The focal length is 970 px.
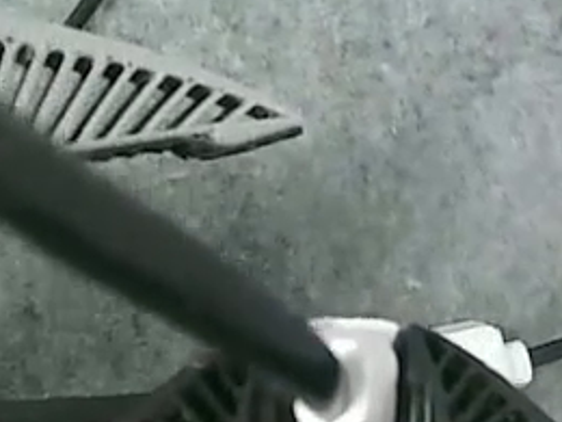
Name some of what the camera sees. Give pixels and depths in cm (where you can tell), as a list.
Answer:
- small white plug (480, 353)
- grey carpet (416, 70): 26.3 cm

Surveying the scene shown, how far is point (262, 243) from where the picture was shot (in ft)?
0.86

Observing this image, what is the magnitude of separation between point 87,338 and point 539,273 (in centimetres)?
12.1

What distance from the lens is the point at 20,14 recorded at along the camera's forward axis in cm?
25.7

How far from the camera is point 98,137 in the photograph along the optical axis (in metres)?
0.14

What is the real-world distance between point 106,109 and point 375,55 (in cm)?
13.7

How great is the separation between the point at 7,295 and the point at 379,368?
0.522ft

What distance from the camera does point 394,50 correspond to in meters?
0.26

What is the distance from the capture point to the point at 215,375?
11.2 centimetres

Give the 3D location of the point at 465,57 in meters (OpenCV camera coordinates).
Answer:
(0.051, -0.042, 0.264)

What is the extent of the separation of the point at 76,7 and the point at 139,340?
87 millimetres

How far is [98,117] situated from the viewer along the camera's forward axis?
13.7 cm

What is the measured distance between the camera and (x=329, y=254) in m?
0.26

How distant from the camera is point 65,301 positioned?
259 mm

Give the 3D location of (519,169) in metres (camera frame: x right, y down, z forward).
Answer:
(0.066, -0.011, 0.265)
